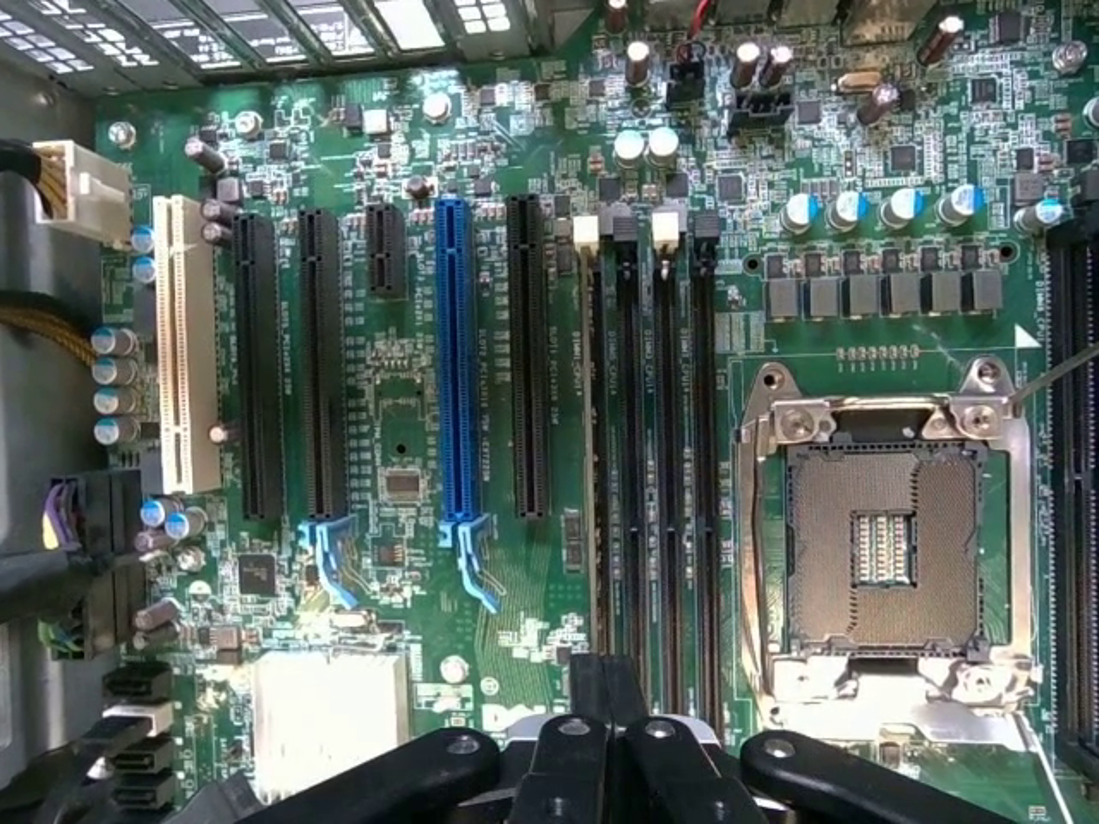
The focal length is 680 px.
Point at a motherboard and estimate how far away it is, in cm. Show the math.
Pixel: (631, 342)
Edge pixels: (98, 407), (1087, 411)
Size in pixels = √((1087 − 98)² + (411 − 407)²) = 989 px
True size ≈ 27.7 cm
Distance = focal length × true size / size in pixels = 680 × 27.7 / 989 = 19.0 cm
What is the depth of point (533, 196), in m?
0.186
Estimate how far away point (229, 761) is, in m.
0.209
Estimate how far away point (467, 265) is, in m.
0.191
